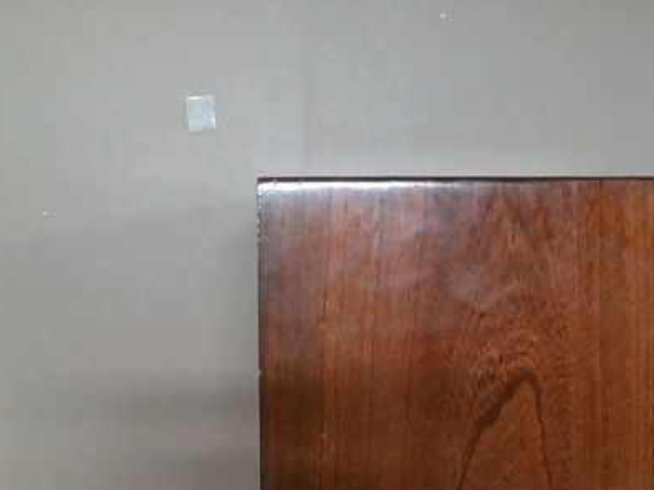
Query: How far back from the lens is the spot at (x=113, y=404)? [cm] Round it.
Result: Roughly 58 centimeters
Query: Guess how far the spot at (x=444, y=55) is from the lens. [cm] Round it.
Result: Roughly 59 centimeters
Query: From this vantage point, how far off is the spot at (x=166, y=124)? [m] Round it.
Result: Roughly 0.58 meters
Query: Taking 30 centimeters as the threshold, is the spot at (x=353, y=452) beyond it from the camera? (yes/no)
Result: Yes
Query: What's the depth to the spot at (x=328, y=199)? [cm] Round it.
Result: Roughly 38 centimeters
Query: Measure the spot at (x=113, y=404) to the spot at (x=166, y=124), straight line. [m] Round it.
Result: Roughly 0.26 meters
